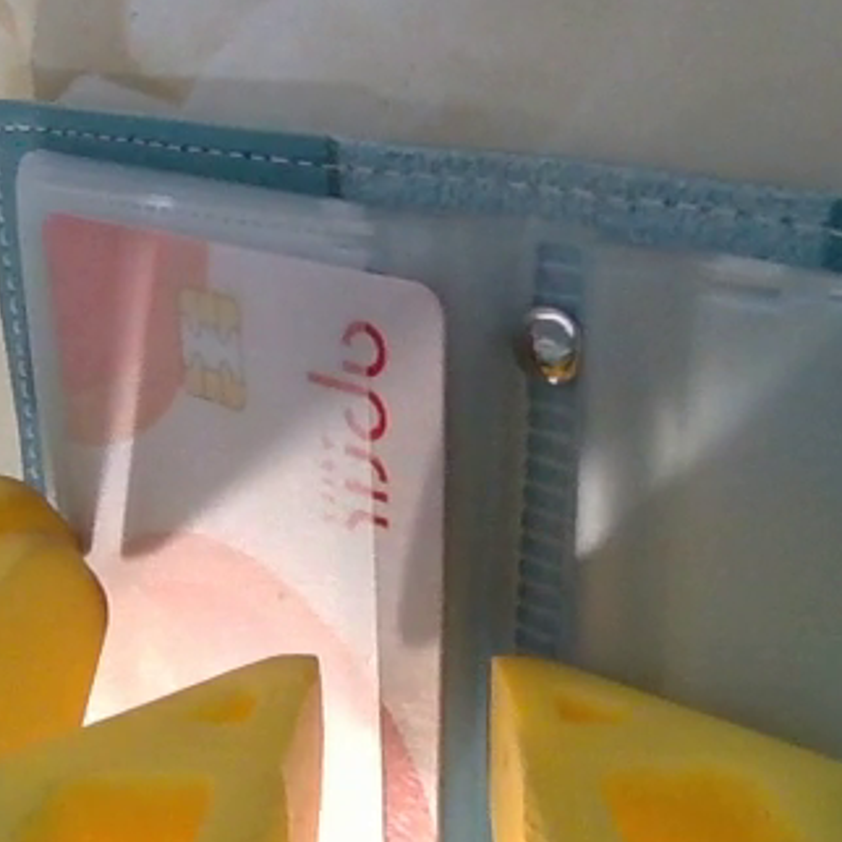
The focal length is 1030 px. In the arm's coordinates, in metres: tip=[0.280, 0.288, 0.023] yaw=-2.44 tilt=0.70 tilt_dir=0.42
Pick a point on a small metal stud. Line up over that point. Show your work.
Small metal stud: pixel (550, 343)
Going straight down, the gripper lands at: (425, 696)
Gap right in the image ≈ 0.008 m
Gap up in the image ≈ 0.034 m
Image right, in the arm's axes = (cos(yaw), sin(yaw)) = (cos(-2.44), sin(-2.44)) = (-0.764, -0.645)
Image up, in the arm's axes = (-sin(yaw), cos(yaw)) = (0.645, -0.764)
Move = gap right * image right + gap up * image up = 0.008 * (-0.764, -0.645) + 0.034 * (0.645, -0.764) = (0.016, -0.031) m
Goal = tip + move = (0.280, 0.288) + (0.016, -0.031) = (0.296, 0.257) m
Length of the move = sqrt(0.016^2 + (-0.031)^2) = 0.035 m
Lined up before the move (within 0.02 m)? 0.035 >= 0.02, so no
